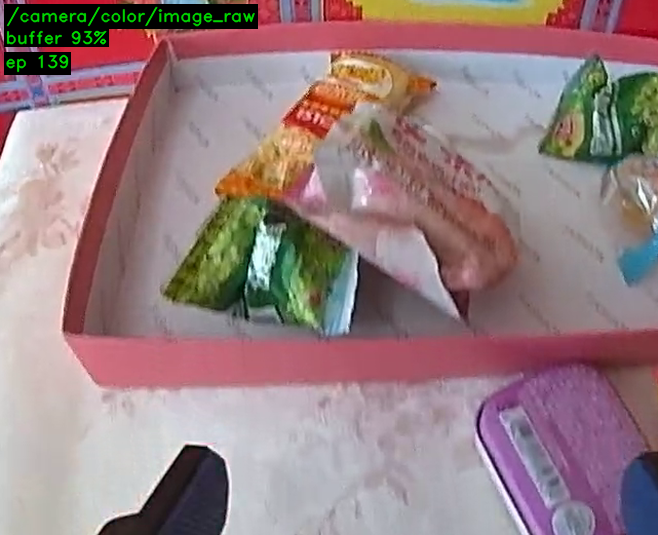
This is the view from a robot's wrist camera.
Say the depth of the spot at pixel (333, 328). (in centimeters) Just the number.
18.4
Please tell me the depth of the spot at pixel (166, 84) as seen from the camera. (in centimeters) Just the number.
29.2
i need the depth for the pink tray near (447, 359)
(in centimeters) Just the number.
18.8
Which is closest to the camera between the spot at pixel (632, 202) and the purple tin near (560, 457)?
purple tin near (560, 457)
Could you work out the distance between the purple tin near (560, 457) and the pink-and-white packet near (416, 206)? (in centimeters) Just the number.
8.4
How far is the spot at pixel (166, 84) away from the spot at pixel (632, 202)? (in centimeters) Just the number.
21.8
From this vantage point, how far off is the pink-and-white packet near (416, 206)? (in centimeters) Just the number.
17.9
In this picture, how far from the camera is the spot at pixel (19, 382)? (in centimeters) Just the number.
20.7
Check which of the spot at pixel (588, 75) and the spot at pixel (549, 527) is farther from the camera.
spot at pixel (588, 75)
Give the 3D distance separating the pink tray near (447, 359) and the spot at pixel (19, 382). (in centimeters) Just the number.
15.2
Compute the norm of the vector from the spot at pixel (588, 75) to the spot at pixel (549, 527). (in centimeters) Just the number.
20.1
